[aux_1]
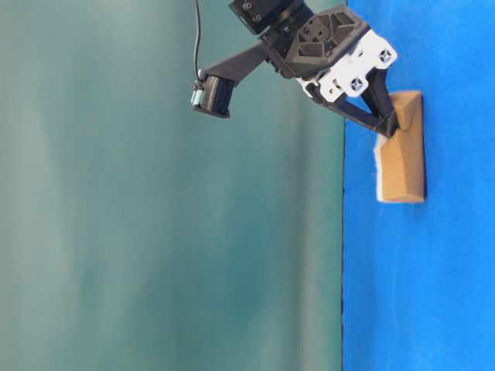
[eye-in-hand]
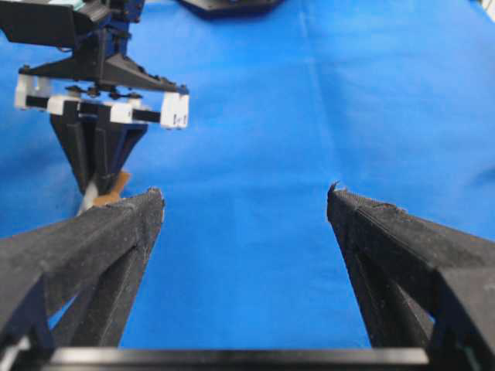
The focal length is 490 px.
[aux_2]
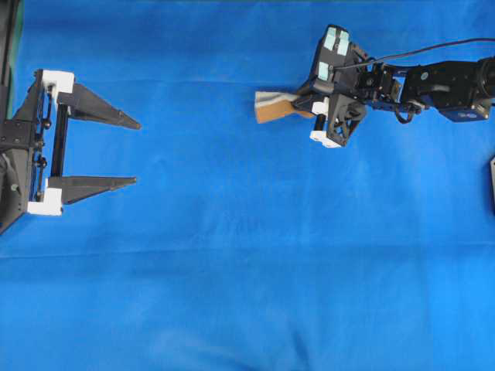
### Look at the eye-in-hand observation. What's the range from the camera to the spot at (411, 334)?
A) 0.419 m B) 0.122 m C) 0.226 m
B)

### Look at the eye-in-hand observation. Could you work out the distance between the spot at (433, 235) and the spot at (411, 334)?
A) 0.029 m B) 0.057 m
A)

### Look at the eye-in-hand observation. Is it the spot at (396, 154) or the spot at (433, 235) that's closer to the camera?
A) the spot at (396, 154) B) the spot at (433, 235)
B)

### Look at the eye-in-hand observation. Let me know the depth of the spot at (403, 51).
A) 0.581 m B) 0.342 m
A)

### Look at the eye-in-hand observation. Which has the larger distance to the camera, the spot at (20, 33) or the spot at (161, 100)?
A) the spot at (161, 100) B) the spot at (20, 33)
A)

